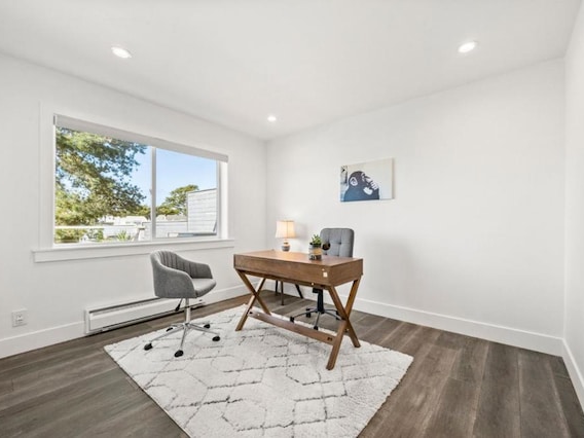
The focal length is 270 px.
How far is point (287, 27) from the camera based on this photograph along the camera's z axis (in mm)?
2012

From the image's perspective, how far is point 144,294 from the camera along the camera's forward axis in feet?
10.5

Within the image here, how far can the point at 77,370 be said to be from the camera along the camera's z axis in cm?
217

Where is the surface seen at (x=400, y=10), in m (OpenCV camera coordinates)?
(0.74, -1.41, 1.81)

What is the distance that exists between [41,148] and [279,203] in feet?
9.46

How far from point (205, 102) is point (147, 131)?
759 mm

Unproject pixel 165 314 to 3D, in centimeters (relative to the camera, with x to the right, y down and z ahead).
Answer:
(-152, 115, 333)

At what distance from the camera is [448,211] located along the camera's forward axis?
2849 millimetres

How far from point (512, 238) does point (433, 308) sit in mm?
1059

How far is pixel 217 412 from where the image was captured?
1.65 meters

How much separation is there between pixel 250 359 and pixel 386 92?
2987 mm

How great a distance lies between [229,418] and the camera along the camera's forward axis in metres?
1.60

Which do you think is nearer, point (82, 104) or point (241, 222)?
point (82, 104)

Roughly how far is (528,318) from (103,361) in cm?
373

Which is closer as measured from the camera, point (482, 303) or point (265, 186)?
point (482, 303)

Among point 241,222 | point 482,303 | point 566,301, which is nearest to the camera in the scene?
point 566,301

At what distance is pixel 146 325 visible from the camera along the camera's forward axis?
304 centimetres

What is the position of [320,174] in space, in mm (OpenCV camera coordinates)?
(423, -657, 3977)

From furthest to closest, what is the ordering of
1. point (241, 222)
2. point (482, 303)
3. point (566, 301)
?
point (241, 222)
point (482, 303)
point (566, 301)

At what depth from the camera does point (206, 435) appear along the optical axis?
1482 mm

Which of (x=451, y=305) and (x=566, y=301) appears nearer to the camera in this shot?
(x=566, y=301)

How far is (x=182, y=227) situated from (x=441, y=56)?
11.4 feet

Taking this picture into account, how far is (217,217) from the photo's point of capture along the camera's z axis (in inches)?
164
